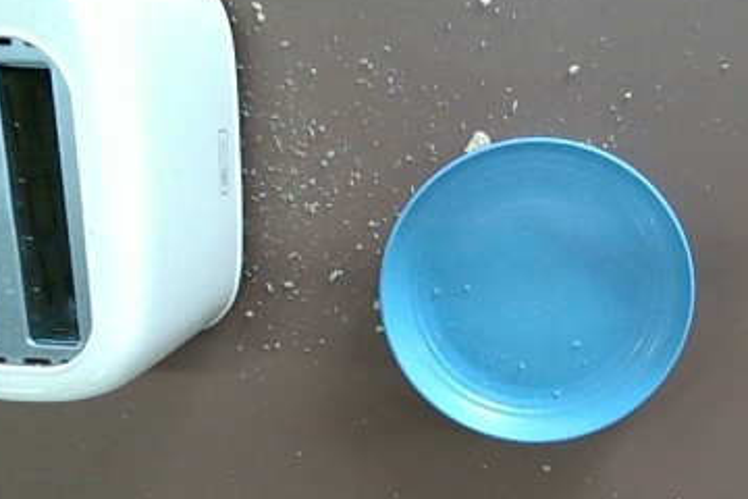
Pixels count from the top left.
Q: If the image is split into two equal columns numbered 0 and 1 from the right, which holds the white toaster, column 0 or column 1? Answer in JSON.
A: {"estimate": "column 1"}
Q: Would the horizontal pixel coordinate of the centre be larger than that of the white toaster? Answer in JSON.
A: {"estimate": "yes"}
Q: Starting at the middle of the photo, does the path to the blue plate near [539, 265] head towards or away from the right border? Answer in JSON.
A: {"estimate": "towards"}
